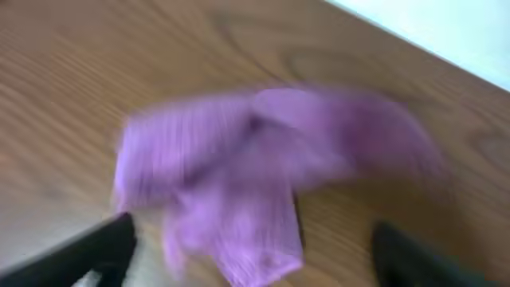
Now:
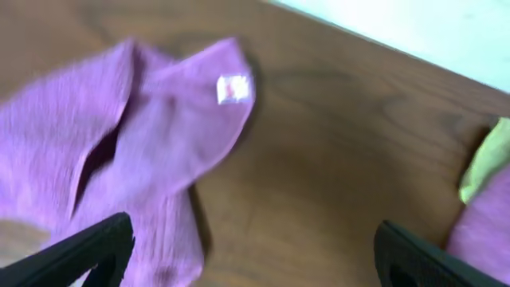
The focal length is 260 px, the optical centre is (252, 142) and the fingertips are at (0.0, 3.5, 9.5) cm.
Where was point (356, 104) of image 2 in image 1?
[450, 135]
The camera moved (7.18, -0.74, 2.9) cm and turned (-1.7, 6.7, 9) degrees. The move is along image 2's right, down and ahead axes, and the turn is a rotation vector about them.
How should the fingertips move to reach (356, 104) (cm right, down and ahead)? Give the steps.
Match in image 1: (450, 135)
Lens distortion: small
Without the rotation = (450, 135) rotated by (1.7, -6.7, -9) degrees = (403, 102)
Disparity in x = 403 - 356 = 47 px
Pixels from centre = 403 - 252 = 151 px
Depth = (focal length * move right - pixels from centre * move ahead) / disparity = (260 * 7.18 - 151 * 2.9) / 47 = (1866.8 - 437.9) / 47 = 1428.9 / 47 = 30.4 cm
Right of the camera = (x - centre x) * depth / focal length = (356 - 252) * 30.4 / 260 = 12.2 cm
Down from the camera = (y - centre y) * depth / focal length = (104 - 142) * 30.4 / 260 = -4.4 cm
From the fingertips = (right, down, depth) - fingertips = (12.2, -4.4, 30.4) - (0.0, 3.5, 9.5) = (12.2, -7.9, 20.9) cm
Would closing now pinch that exact spot? no
